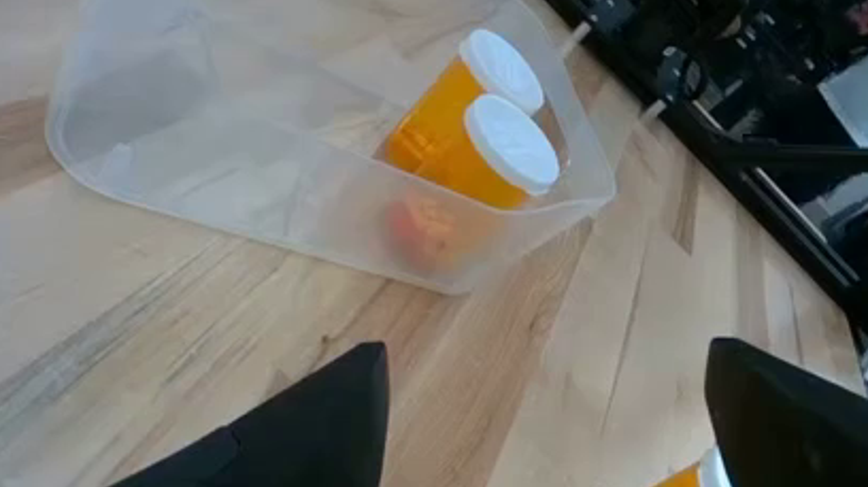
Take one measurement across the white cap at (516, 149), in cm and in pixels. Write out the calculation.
Actual span ≈ 4.4 cm
Edge pixels: (471, 104), (552, 185)
Apparent span = √((552 − 471)² + (185 − 104)²) = 115 px
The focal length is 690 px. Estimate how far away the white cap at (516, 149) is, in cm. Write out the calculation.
Distance = focal length × actual span / apparent span = 690 × 4.4 / 115 = 26.4 cm
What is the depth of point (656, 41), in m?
0.681
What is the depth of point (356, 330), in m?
0.255
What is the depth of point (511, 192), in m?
0.262
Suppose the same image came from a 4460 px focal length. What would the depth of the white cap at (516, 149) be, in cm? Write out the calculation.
Distance = focal length × actual span / apparent span = 4460 × 4.4 / 115 = 170.6 cm
